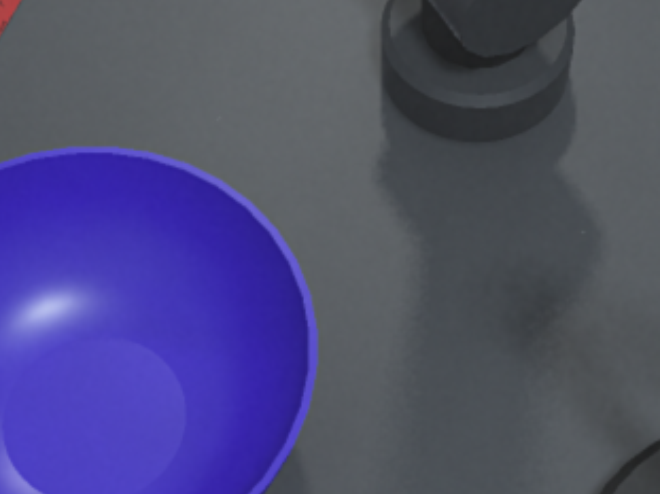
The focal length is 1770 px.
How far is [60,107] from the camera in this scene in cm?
81.1

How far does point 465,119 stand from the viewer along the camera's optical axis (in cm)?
77.7

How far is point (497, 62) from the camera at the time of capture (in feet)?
2.53

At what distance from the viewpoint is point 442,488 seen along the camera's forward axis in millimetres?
713

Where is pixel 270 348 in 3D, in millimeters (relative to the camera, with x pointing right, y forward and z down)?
(-24, 713, 41)

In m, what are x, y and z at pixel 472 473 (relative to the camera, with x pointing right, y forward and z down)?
(0.057, 0.716, 0.091)

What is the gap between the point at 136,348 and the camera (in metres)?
0.74

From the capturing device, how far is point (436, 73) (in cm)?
77.3

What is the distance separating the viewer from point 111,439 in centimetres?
72.2

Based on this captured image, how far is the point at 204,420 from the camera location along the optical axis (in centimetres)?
72.3
